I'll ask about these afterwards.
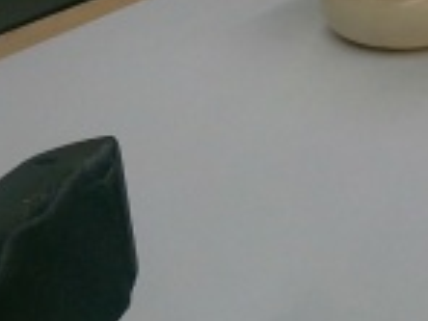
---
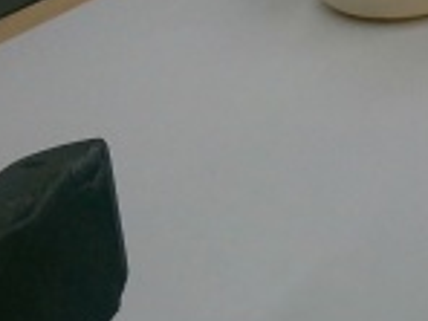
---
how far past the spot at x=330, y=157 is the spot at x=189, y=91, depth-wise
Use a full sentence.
With the spot at x=330, y=157 set to zero depth, the spot at x=189, y=91 sits at 2.9in.

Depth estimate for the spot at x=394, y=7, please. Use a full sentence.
The distance from the camera to the spot at x=394, y=7 comes out to 12.2in.

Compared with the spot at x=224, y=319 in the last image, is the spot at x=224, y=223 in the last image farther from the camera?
Yes

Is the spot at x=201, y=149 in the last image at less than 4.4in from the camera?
No

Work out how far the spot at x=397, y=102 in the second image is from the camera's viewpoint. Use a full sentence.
From where the picture was taken, the spot at x=397, y=102 in the second image is about 10.4in away.

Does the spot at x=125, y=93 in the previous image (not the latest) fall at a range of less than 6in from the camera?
No

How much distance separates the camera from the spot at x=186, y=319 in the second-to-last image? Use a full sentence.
The camera is separated from the spot at x=186, y=319 in the second-to-last image by 8.2in.

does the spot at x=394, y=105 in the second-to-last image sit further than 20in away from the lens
No

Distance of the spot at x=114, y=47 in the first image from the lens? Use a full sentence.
The spot at x=114, y=47 in the first image has a depth from the camera of 16.3in.

